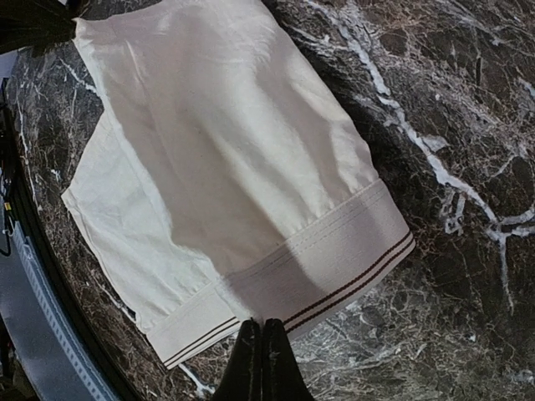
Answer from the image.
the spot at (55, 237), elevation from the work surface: 0.0 centimeters.
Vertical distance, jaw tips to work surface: 6.8 centimeters.
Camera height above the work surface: 15.0 centimeters.
